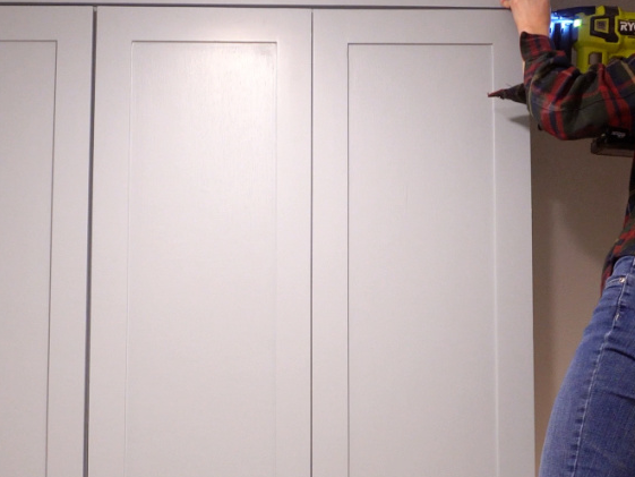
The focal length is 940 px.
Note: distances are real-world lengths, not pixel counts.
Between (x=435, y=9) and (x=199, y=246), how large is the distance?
77 cm

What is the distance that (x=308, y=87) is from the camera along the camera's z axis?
7.04 ft

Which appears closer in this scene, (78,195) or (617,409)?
(617,409)

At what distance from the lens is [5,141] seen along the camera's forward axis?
2065 mm

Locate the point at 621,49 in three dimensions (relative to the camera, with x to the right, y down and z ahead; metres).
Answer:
(0.65, -0.41, 2.14)

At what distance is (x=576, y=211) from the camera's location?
2522 mm

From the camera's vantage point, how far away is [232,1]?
7.09ft

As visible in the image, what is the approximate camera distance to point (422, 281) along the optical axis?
2.12 m

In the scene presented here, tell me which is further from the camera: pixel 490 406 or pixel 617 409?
pixel 490 406

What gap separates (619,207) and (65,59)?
1453 mm

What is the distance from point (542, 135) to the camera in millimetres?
2524

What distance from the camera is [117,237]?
206 cm

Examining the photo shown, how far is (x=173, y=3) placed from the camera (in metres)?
2.15

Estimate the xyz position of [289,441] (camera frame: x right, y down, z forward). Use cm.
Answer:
(-6, 44, 203)

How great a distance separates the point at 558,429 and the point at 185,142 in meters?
1.01

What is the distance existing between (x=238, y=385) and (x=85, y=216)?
51 centimetres

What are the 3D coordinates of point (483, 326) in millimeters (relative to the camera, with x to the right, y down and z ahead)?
(363, 196, 2117)

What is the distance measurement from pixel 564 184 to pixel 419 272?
0.62 metres

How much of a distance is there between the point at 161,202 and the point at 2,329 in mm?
451

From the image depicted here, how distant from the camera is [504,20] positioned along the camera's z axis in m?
2.21

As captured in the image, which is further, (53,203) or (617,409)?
(53,203)
